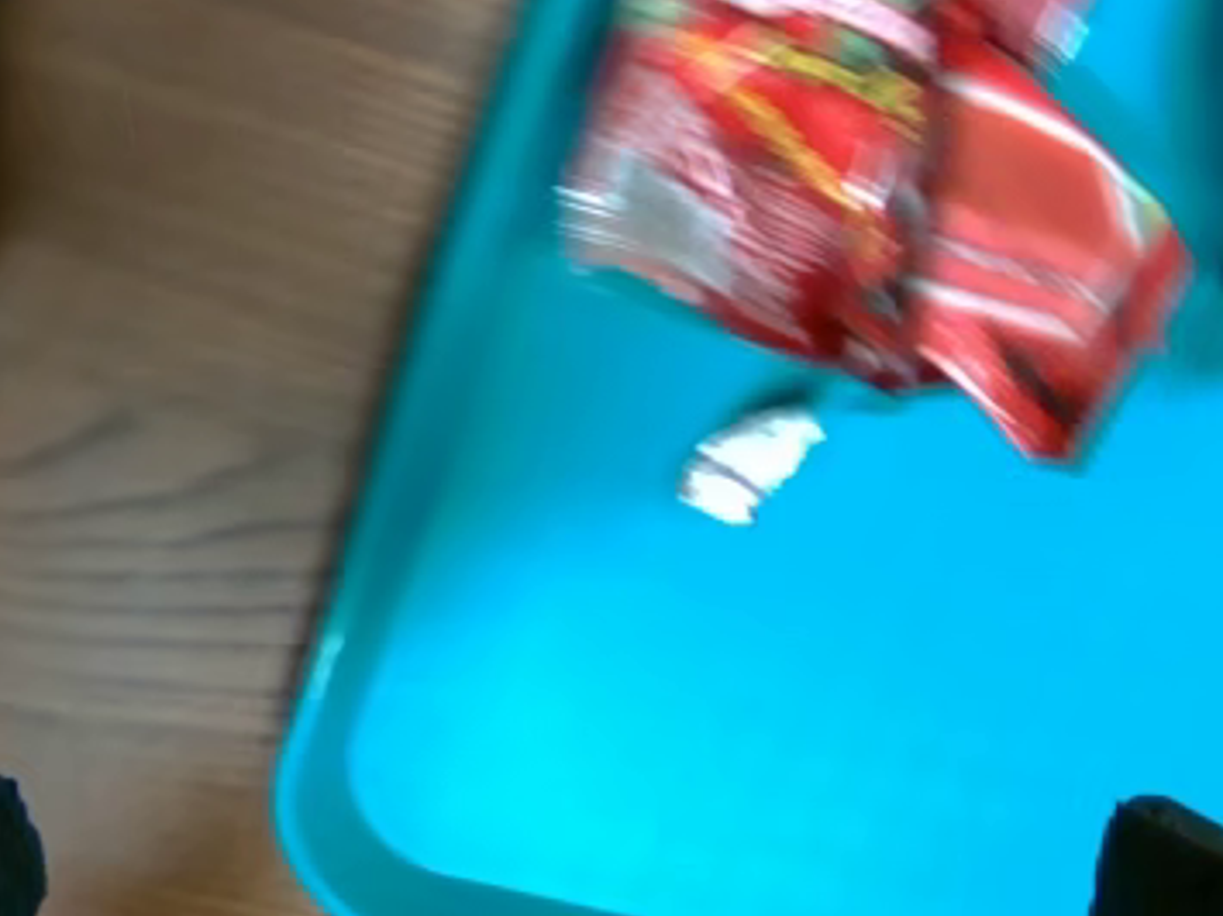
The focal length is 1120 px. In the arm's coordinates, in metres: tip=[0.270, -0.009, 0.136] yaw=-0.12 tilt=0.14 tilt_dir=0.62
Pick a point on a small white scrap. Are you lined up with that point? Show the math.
Small white scrap: at (752, 456)
Spot straight below the gripper: (492, 360)
Offset right in the image ≈ 0.055 m
Offset up in the image ≈ -0.022 m
Image right, in the arm's axes = (cos(yaw), sin(yaw)) = (cos(-0.12), sin(-0.12)) = (0.993, -0.120)
Image up, in the arm's axes = (-sin(yaw), cos(yaw)) = (0.120, 0.993)
Move = offset right × image right + offset up × image up = 0.055 × (0.993, -0.120) + (-0.022) × (0.120, 0.993) = (0.052, -0.028) m
New position = tip + move = (0.270, -0.009) + (0.052, -0.028) = (0.322, -0.037) m
Length of the move = √(0.052² + (-0.028)²) = 0.059 m
Lined up (within 0.02 m)? 0.059 ≥ 0.02, so no
